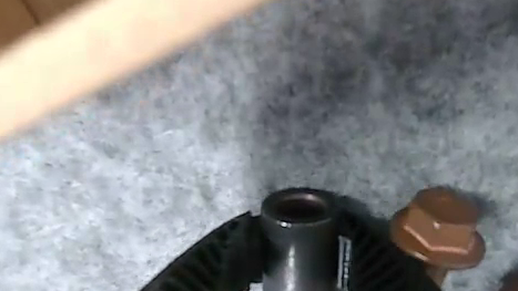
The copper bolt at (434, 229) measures 1.8 cm across.
